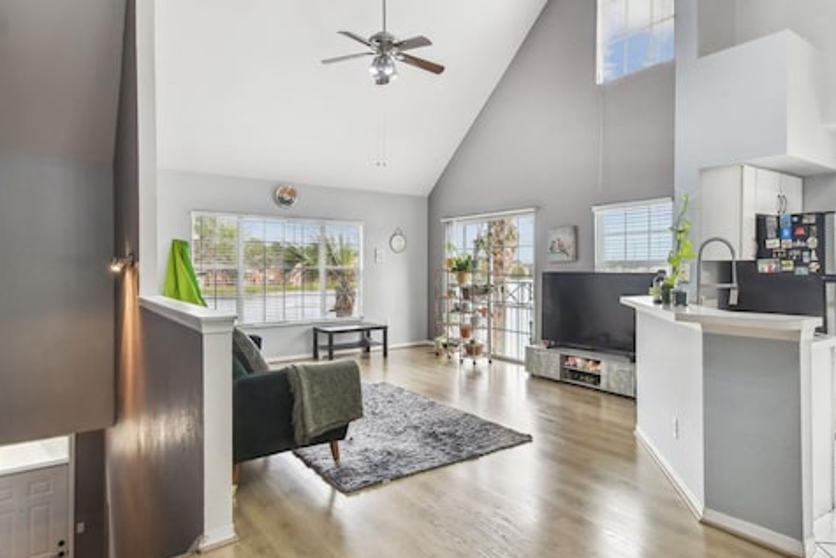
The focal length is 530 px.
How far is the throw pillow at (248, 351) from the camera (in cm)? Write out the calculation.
Edge pixels: (243, 330), (243, 373)
Actual span ~ 28.4 cm
Apparent span = 373 - 330 = 43 px
Depth = focal length * actual span / apparent span = 530 * 28.4 / 43 = 350.0 cm
